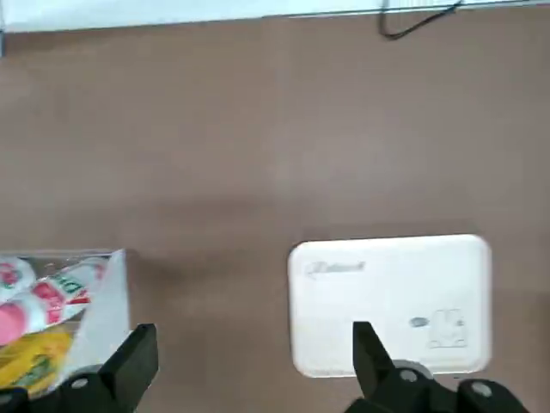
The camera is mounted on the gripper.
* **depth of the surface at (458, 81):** 19.4 inches
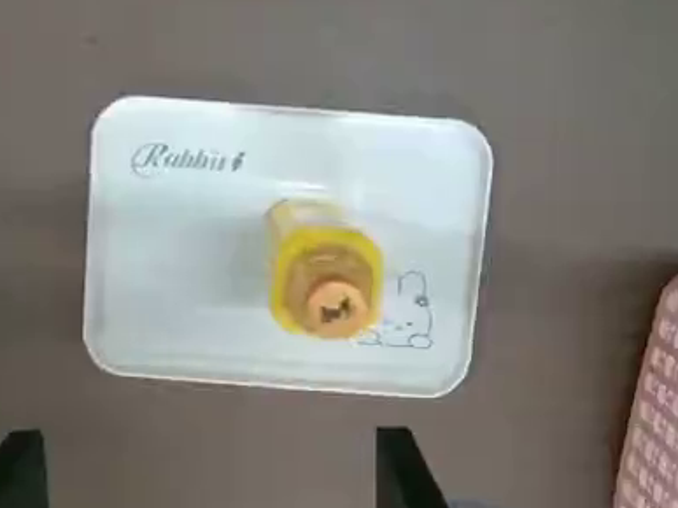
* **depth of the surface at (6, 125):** 19.3 inches
